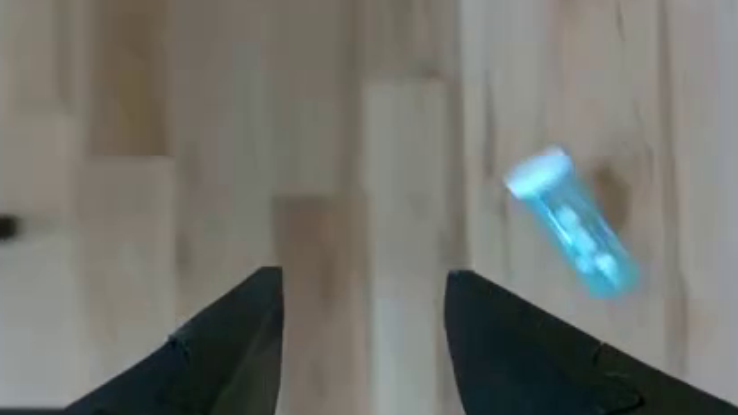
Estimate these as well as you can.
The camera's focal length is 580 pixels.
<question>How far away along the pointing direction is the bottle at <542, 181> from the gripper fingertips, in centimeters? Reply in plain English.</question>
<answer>Ignoring sideways offset, the bottle at <542, 181> is ahead of the fingertips along the tool axis by 14.6 cm.</answer>
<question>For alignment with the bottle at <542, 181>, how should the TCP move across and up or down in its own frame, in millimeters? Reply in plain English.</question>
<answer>The in-plane displacement from the gripper axis to the bottle at <542, 181> amounts to 87 mm to the right and 26 mm down.</answer>
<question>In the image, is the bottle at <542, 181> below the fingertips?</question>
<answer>No.</answer>
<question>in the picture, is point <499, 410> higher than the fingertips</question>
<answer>No.</answer>
